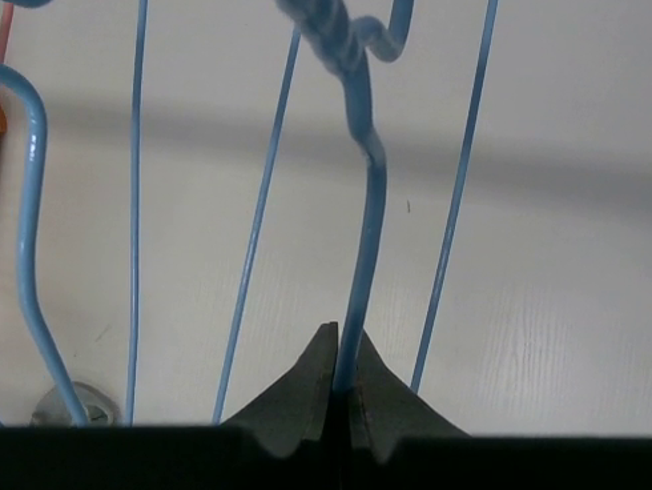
Could you estimate how far pixel (274, 204) is from the camera (centimeters)? Tell me briefly.
Judging by eye, pixel (274, 204) is 54.1 cm from the camera.
distance from camera to pixel (100, 125) (centimeters)? Tell me briefly.
The image puts pixel (100, 125) at a depth of 60.4 cm.
Pixel (132, 25) is it farther from camera than pixel (570, 318)?
Yes.
Which one is closer up, pixel (141, 258) or pixel (409, 321)? Use a full sentence.
Between pixel (141, 258) and pixel (409, 321), the lens is nearest to pixel (409, 321).
What's the distance between pixel (141, 258) and pixel (570, 318) (centimeters)? Use a full sentence.
Measured in 3D, the distance from pixel (141, 258) to pixel (570, 318) is 44.0 cm.
Can you measure pixel (132, 25) to pixel (409, 321) (centimeters)? Tell me briefly.
Pixel (132, 25) and pixel (409, 321) sit about 45.3 cm from each other.
